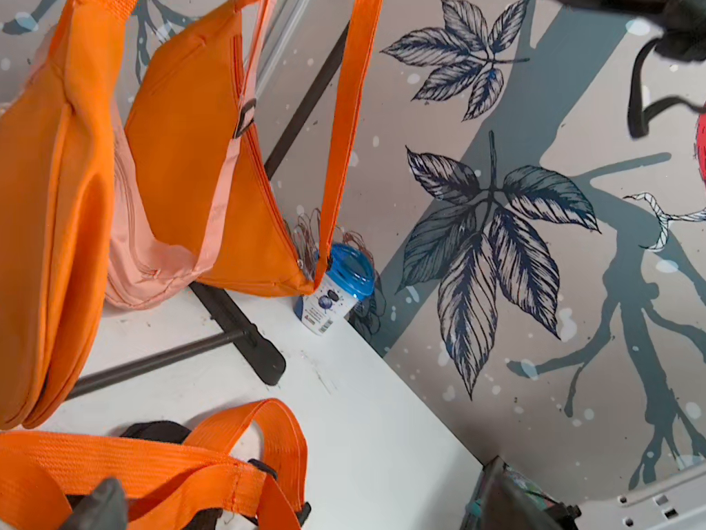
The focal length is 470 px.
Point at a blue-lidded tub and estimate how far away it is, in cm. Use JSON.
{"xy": [347, 283], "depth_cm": 65.0}
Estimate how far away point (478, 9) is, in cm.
66.7
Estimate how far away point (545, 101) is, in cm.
62.6
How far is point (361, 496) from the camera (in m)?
0.50
